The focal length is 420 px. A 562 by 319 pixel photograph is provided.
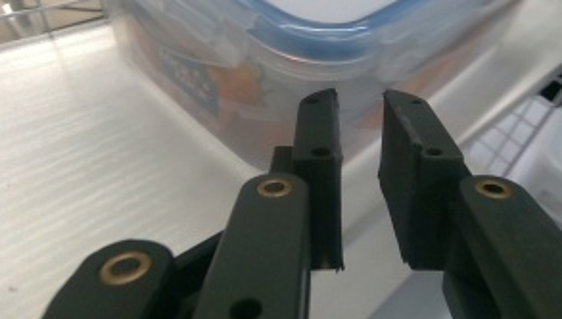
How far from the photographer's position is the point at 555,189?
0.37m

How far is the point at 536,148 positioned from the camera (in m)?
0.40

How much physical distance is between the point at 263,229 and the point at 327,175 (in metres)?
0.02

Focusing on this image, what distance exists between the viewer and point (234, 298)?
53mm

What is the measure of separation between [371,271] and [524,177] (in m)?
0.20

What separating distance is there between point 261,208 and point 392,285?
0.29 metres

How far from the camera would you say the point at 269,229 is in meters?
0.06

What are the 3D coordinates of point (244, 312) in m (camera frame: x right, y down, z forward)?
(-0.004, 0.019, 0.053)

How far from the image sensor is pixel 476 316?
0.07 m

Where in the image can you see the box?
(309, 12)

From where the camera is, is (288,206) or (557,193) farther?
(557,193)

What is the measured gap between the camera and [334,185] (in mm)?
80

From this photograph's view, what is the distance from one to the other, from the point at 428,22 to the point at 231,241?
9.1 centimetres

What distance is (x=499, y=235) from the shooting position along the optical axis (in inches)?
2.37

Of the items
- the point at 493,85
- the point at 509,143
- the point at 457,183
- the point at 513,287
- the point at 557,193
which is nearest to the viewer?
the point at 513,287

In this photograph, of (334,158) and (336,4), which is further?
(336,4)

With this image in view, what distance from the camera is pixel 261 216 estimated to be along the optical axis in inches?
2.62

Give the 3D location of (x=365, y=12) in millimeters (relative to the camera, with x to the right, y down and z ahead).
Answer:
(21, -37, 101)
